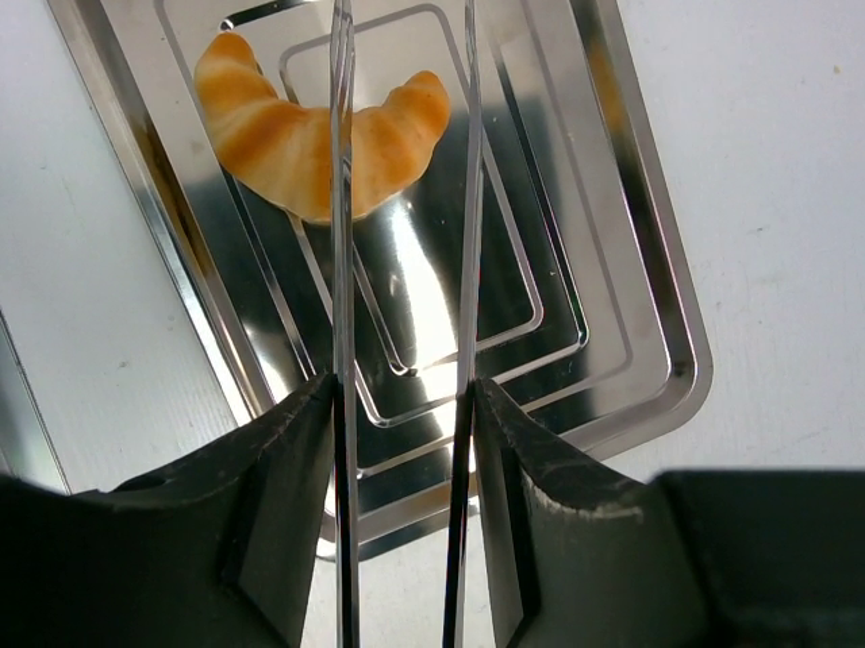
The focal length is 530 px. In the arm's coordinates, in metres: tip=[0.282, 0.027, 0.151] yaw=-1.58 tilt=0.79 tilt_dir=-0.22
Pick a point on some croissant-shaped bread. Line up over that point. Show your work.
Croissant-shaped bread: at (272, 142)
Going straight down, the gripper lands at: (362, 330)
Offset right in the picture ≈ -0.042 m
Offset up in the picture ≈ 0.088 m
Picture right, in the arm's axes = (cos(yaw), sin(yaw)) = (cos(-1.58), sin(-1.58)) = (-0.009, -1.000)
Picture up, in the arm's axes = (-sin(yaw), cos(yaw)) = (1.000, -0.009)
Move = offset right × picture right + offset up × picture up = -0.042 × (-0.009, -1.000) + 0.088 × (1.000, -0.009) = (0.088, 0.041) m
Goal = tip + move = (0.282, 0.027) + (0.088, 0.041) = (0.370, 0.068) m
Length of the move = √(0.088² + 0.041²) = 0.097 m
Lined up before moving (within 0.02 m)? 0.097 ≥ 0.02, so no
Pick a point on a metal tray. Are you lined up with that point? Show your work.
Metal tray: at (592, 336)
Going straight down, the gripper lands at: (362, 330)
Offset right in the picture ≈ 0.129 m
Offset up in the picture ≈ -0.006 m
Picture right, in the arm's axes = (cos(yaw), sin(yaw)) = (cos(-1.58), sin(-1.58)) = (-0.009, -1.000)
Picture up, in the arm's axes = (-sin(yaw), cos(yaw)) = (1.000, -0.009)
Move = offset right × picture right + offset up × picture up = 0.129 × (-0.009, -1.000) + (-0.006) × (1.000, -0.009) = (-0.007, -0.129) m
Goal = tip + move = (0.282, 0.027) + (-0.007, -0.129) = (0.275, -0.102) m
Length of the move = √((-0.007)² + (-0.129)²) = 0.129 m
Lined up (within 0.02 m)? 0.129 ≥ 0.02, so no
